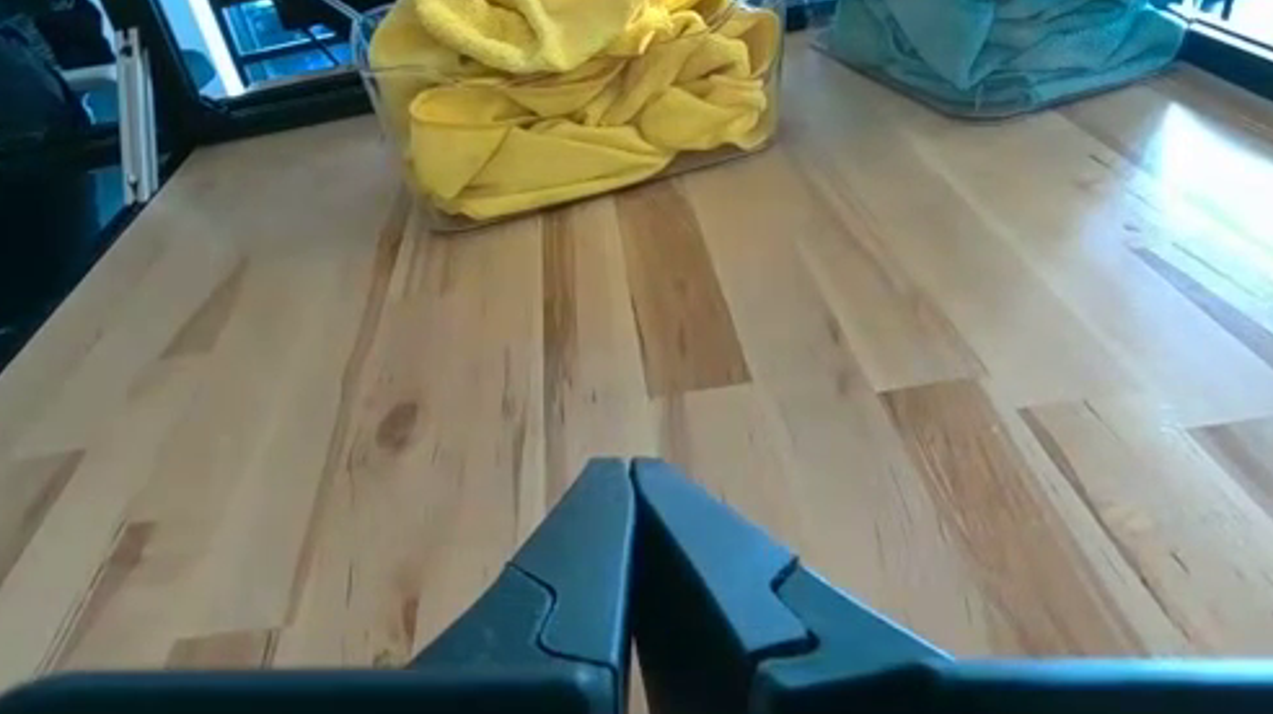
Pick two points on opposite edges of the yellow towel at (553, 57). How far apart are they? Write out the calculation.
Real span ≈ 22.0 cm
Opposite edges: (385, 100), (744, 10)
Span in the image = √((744 − 385)² + (100 − 10)²) = 370 px
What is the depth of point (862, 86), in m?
0.581
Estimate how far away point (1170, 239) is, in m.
0.373
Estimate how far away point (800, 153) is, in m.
0.512
